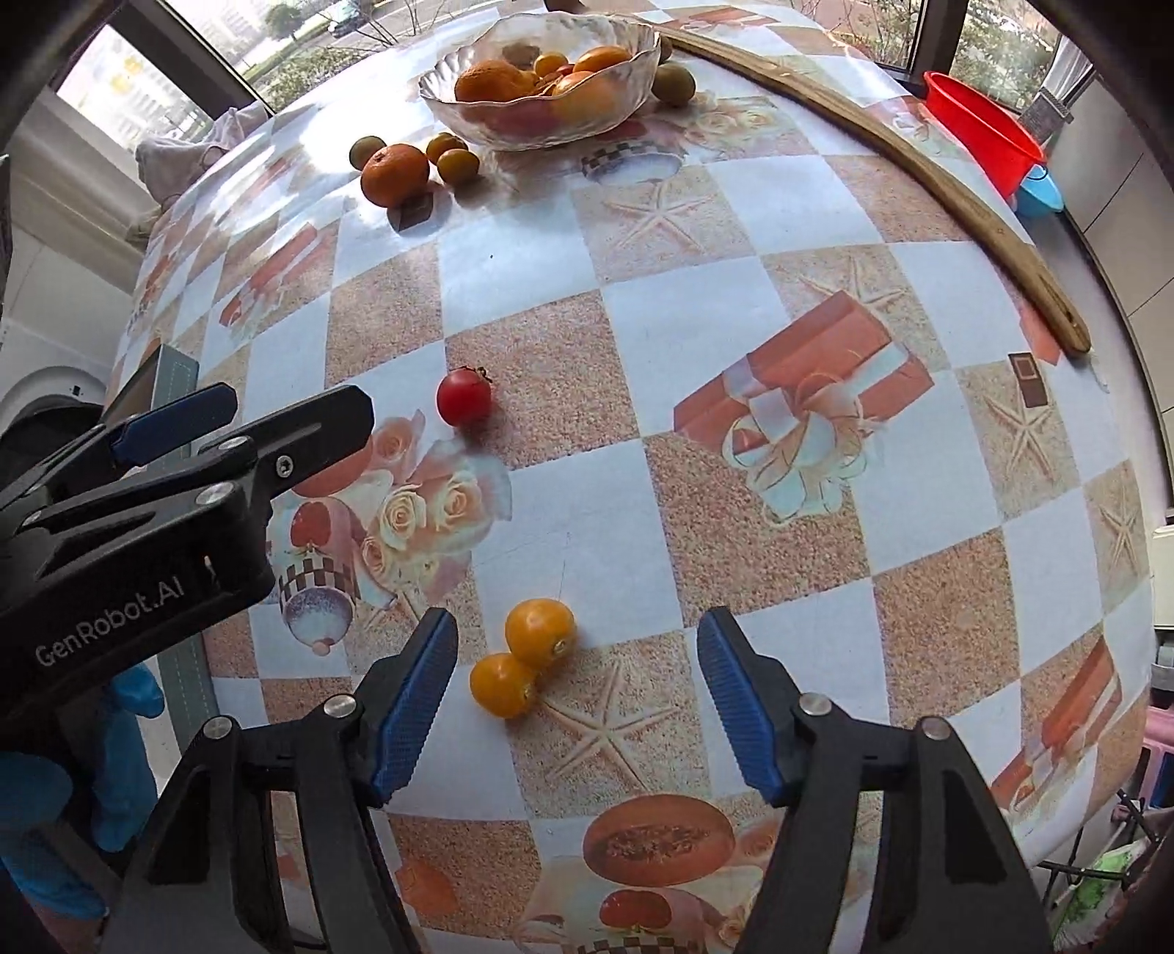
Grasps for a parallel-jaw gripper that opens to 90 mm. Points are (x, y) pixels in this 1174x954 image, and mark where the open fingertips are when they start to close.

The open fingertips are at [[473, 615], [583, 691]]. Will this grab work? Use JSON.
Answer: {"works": true}

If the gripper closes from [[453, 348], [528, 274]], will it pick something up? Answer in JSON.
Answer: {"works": false, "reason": "misses"}

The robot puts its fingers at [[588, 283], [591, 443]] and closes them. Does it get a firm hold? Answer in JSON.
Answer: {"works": false, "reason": "misses"}

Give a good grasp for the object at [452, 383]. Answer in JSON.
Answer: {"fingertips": [[432, 449], [508, 361]]}

